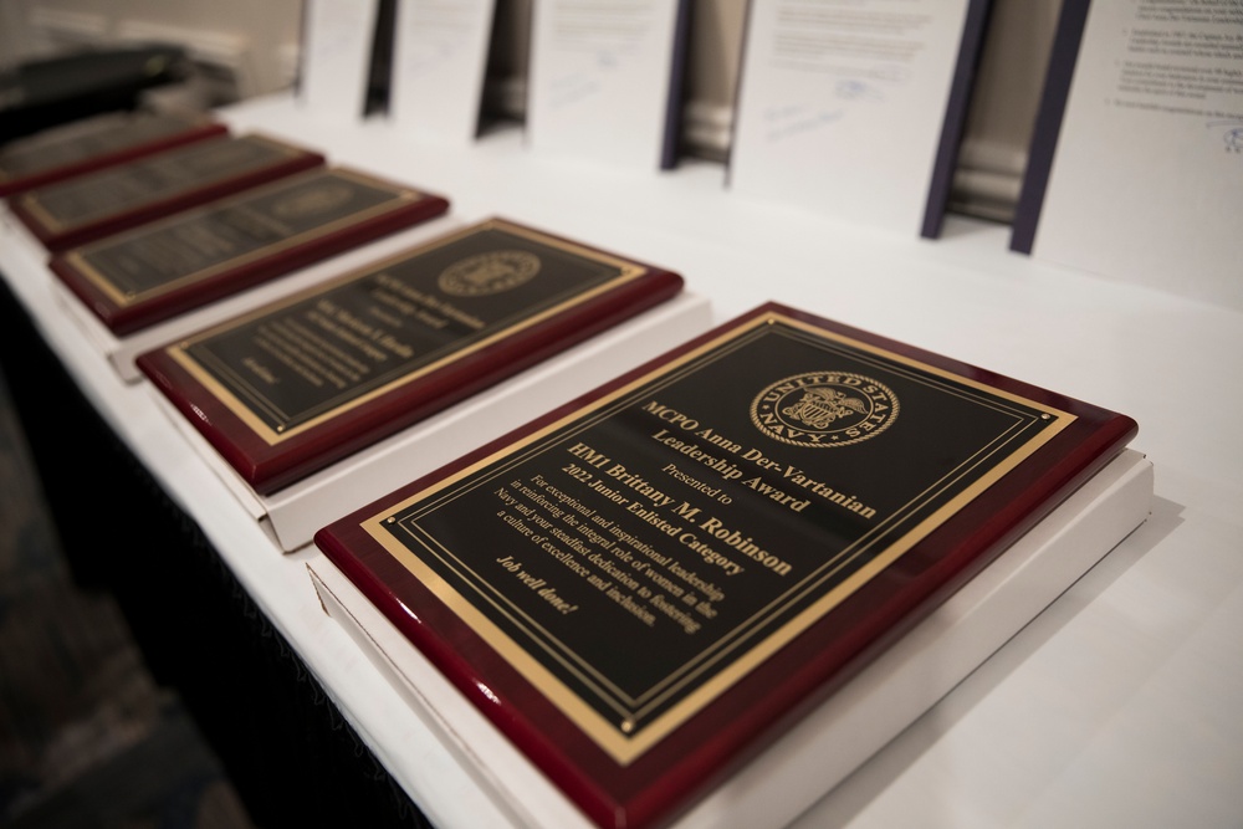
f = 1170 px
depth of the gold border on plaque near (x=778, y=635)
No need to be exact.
about 13 inches

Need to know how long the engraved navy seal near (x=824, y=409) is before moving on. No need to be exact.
about 2 inches

